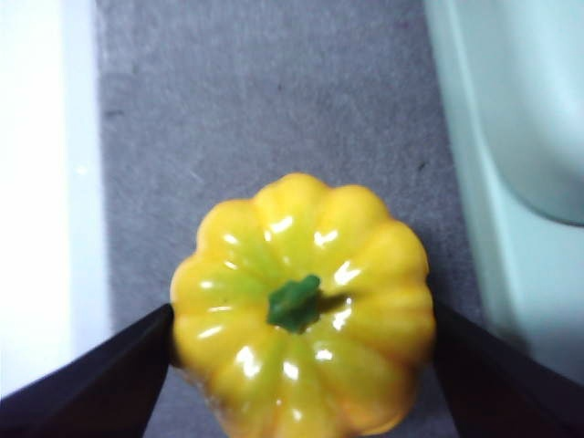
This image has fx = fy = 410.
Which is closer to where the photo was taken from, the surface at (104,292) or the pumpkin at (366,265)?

the pumpkin at (366,265)

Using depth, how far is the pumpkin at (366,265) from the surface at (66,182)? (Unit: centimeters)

15 centimeters

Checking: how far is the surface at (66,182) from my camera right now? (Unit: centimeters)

19 centimeters

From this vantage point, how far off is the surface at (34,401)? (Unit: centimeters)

7 centimeters

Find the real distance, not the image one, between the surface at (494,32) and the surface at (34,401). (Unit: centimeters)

13 centimeters

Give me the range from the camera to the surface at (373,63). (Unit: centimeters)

19 centimeters

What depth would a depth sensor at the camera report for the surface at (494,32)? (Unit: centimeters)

11 centimeters

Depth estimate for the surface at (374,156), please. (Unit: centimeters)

18 centimeters

